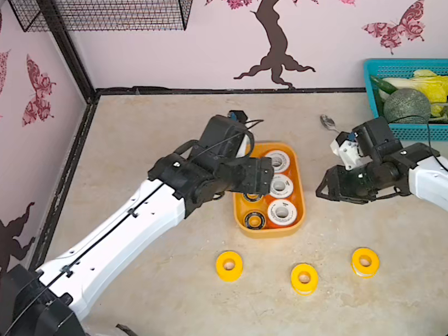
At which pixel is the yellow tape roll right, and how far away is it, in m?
(365, 261), 0.888 m
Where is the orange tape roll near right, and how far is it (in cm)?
(280, 212), 92.9 cm
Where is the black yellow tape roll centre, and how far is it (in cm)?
(256, 219), 94.4 cm
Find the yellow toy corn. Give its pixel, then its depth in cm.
(437, 89), 110.9 cm
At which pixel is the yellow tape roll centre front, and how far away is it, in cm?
(309, 287), 84.8 cm
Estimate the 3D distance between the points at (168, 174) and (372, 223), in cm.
58.9
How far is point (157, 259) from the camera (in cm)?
90.2
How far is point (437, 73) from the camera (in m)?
1.18
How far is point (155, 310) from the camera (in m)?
0.84
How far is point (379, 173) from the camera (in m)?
0.68
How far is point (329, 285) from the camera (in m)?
0.86
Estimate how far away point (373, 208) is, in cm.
97.4
